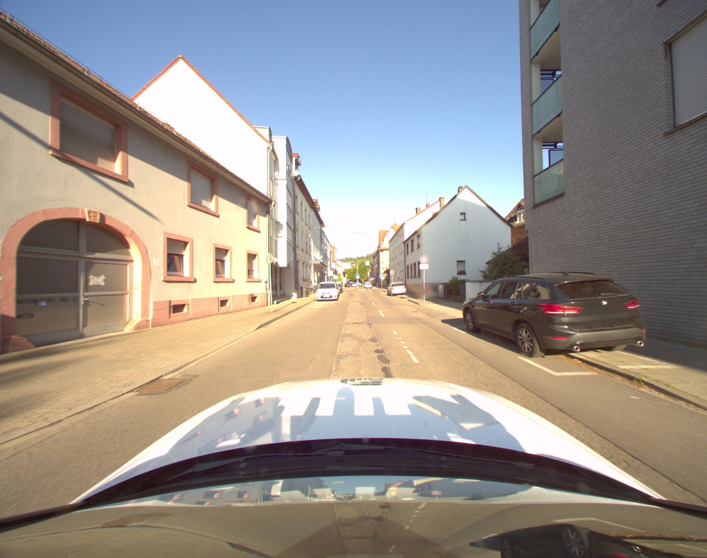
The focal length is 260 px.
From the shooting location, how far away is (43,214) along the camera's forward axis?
6.25 metres

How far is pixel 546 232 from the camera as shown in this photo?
941 cm

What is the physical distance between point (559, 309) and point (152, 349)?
8.37 metres

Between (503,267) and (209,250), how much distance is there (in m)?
17.2

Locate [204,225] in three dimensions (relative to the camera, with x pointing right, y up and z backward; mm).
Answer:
(-6682, 2247, -11495)

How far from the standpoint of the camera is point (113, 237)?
9014 millimetres

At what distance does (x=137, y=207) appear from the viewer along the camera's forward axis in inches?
334

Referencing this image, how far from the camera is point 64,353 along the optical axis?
5491mm

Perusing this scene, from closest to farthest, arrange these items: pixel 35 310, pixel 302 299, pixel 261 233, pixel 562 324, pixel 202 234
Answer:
pixel 562 324, pixel 35 310, pixel 202 234, pixel 261 233, pixel 302 299

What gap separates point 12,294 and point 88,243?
211 cm

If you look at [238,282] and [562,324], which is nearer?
[562,324]

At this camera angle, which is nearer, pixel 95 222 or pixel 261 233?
pixel 95 222

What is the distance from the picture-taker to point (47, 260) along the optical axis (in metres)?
6.55

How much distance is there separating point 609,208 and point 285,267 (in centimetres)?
1955

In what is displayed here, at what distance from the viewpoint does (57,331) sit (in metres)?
6.72

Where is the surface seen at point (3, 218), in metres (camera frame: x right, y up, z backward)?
(-7.54, 1.23, -5.62)

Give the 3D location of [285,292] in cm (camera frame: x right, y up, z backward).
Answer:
(-642, -130, -2341)

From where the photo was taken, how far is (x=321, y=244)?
47.1 metres

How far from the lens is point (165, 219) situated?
9545mm

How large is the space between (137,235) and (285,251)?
1092 centimetres

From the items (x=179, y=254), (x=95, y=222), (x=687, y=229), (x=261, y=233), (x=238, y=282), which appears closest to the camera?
(x=687, y=229)

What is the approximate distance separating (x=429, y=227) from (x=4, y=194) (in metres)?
26.7

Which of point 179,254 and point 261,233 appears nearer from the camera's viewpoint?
point 179,254
